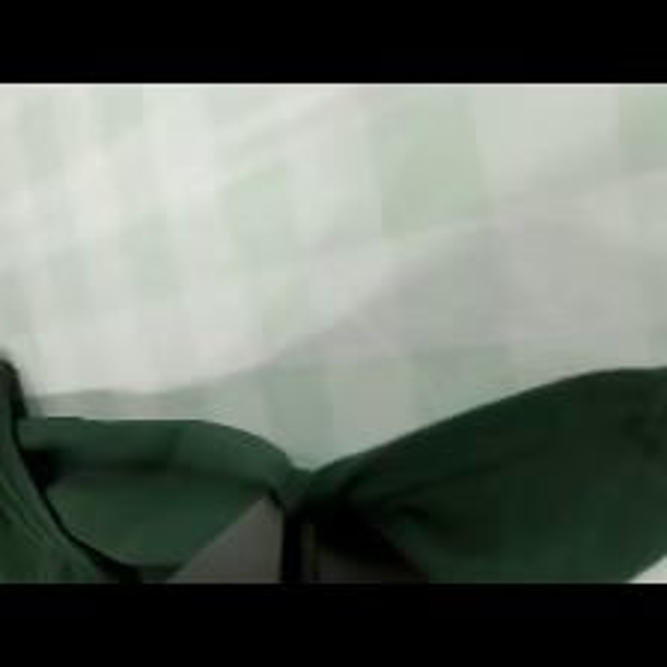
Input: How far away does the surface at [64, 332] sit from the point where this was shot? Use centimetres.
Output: 40.1 centimeters.
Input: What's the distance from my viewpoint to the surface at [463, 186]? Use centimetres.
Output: 21.1 centimeters.
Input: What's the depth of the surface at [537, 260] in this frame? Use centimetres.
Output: 20.2 centimeters.
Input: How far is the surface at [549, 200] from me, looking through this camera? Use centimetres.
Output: 19.5 centimeters.
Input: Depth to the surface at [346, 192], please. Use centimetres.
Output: 24.2 centimeters.
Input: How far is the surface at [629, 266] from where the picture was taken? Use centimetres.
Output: 18.5 centimeters.
